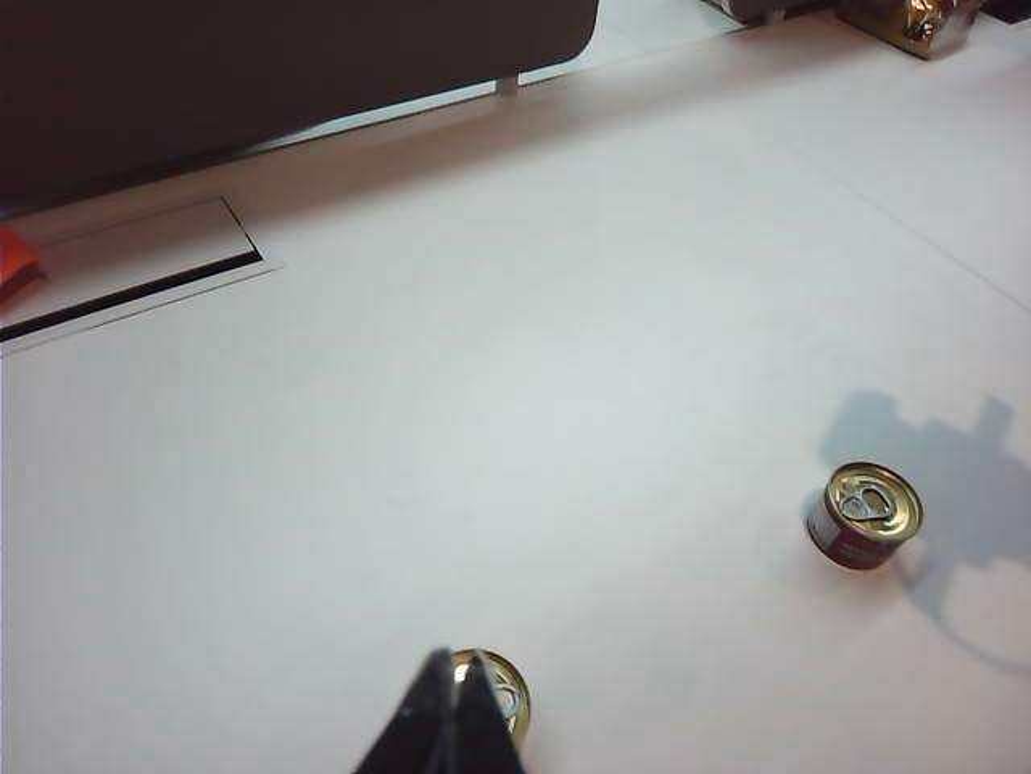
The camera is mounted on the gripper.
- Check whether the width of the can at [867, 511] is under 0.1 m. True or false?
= True.
